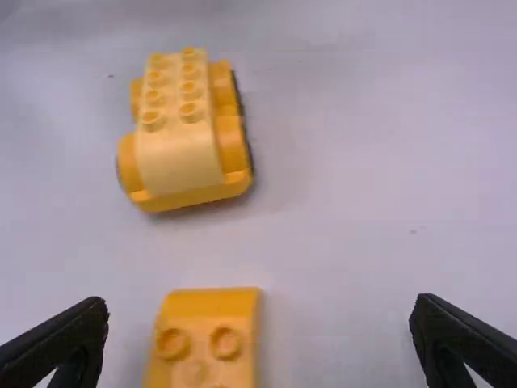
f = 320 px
Q: Please give the three-axis offset from the jaws to the yellow curved block at (183, 158).
[1] 0.032 metres to the right / 0.030 metres down / 0.055 metres forward [2] 0.032 metres to the right / 0.030 metres up / 0.055 metres forward [3] 0.032 metres to the left / 0.030 metres down / 0.055 metres forward [4] 0.032 metres to the left / 0.030 metres up / 0.055 metres forward
A: 4
